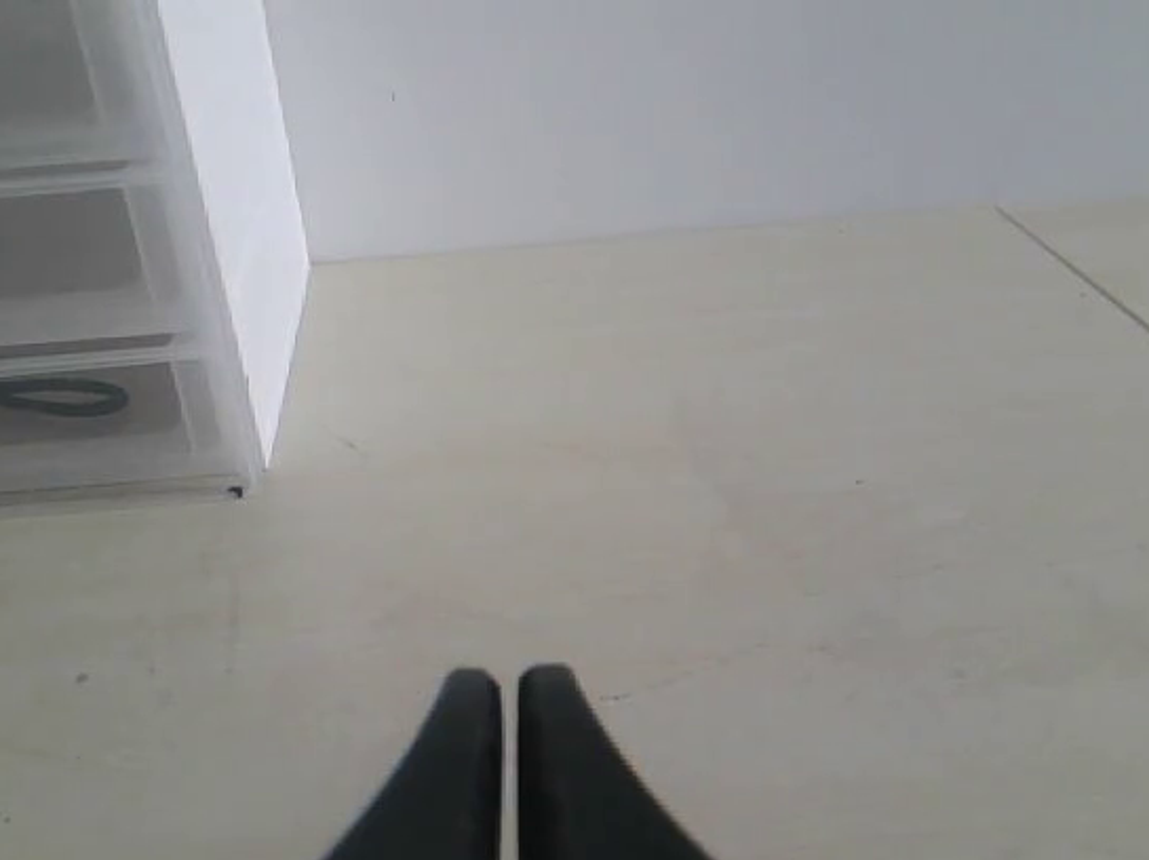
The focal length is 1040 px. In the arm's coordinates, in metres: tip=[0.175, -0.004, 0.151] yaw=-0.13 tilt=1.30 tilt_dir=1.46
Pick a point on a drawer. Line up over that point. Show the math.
Drawer: at (55, 447)
Where the gripper would land: below the picture
Error right in the picture ≈ -0.211 m
Error up in the picture ≈ 0.304 m
Picture right, in the arm's axes = (cos(yaw), sin(yaw)) = (cos(-0.13), sin(-0.13)) = (0.992, -0.130)
Picture up, in the arm's axes = (-sin(yaw), cos(yaw)) = (0.130, 0.992)
Move = error right * picture right + error up * picture up = -0.211 * (0.992, -0.130) + 0.304 * (0.130, 0.992) = (-0.170, 0.329) m
Goal = tip + move = (0.175, -0.004) + (-0.170, 0.329) = (0.005, 0.325) m
Distance to move = sqrt((-0.170)^2 + 0.329^2) = 0.370 m
Lined up before the move (within 0.02 m)? 0.370 >= 0.02, so no
